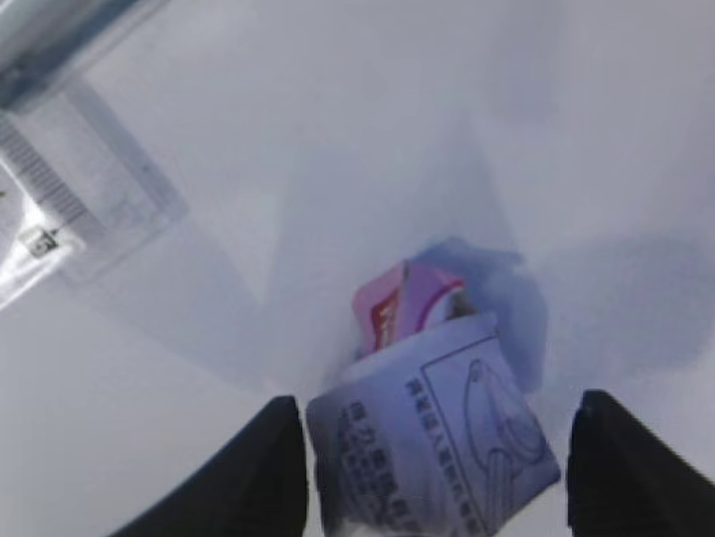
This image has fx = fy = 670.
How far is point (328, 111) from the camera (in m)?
0.113
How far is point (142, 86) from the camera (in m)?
0.113
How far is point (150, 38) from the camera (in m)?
0.110
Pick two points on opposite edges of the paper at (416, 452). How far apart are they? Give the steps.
Real size ≈ 3.8 cm
Edge pixels: (321, 494), (526, 406)
Apparent size = sqrt((526 - 321)^2 + (494 - 406)^2) = 223 px
